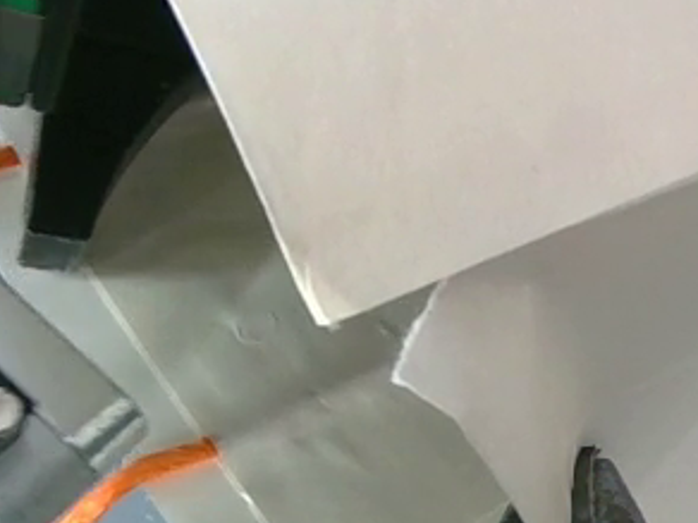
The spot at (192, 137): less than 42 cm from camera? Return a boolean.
true

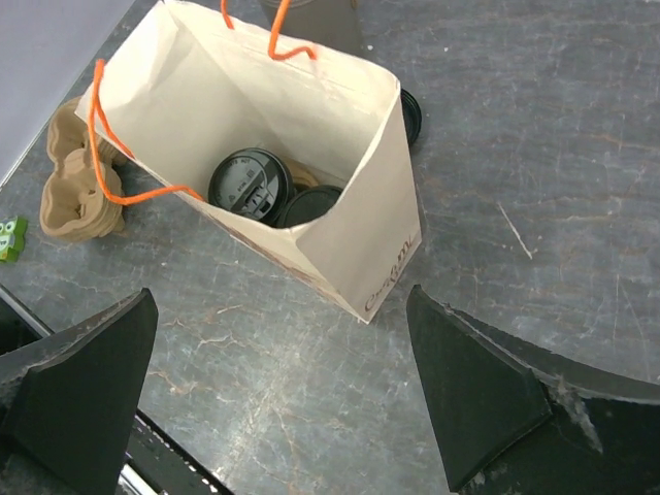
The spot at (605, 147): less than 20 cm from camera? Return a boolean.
false

